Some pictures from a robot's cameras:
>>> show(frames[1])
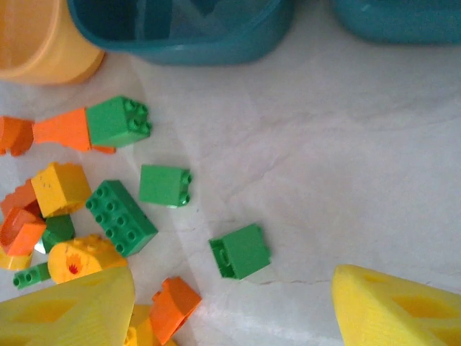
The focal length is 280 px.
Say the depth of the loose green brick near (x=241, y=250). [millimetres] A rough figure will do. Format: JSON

{"result_mm": 199}

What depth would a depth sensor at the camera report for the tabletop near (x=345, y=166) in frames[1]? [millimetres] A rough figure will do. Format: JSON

{"result_mm": 200}

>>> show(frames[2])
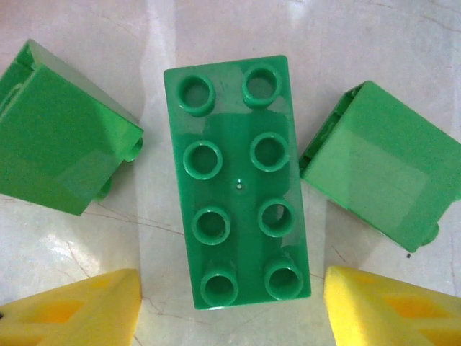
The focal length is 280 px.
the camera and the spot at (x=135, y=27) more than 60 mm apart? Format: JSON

{"result": true}

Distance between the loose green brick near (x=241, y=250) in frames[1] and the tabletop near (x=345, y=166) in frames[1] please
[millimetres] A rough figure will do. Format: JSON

{"result_mm": 95}

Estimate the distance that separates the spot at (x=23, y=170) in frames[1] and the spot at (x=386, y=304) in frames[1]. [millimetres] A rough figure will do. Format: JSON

{"result_mm": 357}

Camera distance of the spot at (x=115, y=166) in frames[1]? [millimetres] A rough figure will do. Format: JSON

{"result_mm": 266}

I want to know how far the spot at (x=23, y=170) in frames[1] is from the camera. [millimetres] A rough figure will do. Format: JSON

{"result_mm": 307}

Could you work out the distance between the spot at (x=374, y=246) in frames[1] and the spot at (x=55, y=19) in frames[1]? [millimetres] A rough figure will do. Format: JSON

{"result_mm": 279}

